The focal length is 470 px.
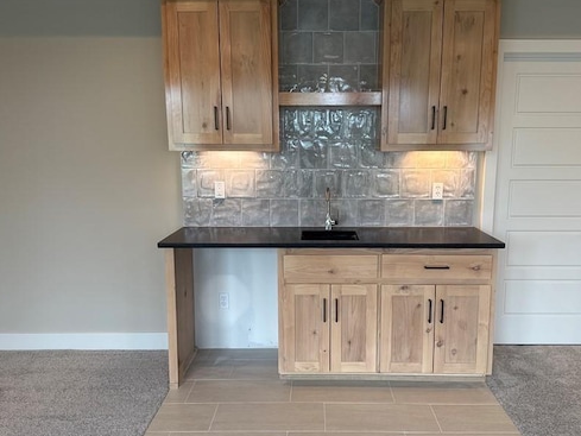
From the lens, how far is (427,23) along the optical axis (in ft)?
8.71

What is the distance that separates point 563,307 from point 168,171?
9.57 feet

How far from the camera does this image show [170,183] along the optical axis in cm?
317

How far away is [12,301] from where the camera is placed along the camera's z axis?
3338 mm

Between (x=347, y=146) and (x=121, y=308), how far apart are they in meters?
1.92

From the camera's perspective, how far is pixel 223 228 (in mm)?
3105

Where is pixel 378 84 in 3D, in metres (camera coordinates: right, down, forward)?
(0.55, -0.83, 2.94)

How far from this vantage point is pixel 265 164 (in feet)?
10.2

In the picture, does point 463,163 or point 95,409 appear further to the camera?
point 463,163

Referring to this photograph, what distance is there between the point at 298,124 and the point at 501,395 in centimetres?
206

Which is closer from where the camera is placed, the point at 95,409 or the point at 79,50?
the point at 95,409

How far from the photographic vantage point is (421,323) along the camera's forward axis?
103 inches

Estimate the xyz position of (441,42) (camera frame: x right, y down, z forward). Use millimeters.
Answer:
(862, -1001, 2659)

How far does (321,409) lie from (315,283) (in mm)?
679

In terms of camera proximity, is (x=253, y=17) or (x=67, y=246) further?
(x=67, y=246)

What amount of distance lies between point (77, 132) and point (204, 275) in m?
1.25

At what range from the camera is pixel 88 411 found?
2513 millimetres

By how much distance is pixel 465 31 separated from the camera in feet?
8.68

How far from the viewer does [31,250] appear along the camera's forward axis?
3.29m

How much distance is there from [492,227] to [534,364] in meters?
0.94

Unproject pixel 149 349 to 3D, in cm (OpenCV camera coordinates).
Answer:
(-99, 93, 331)
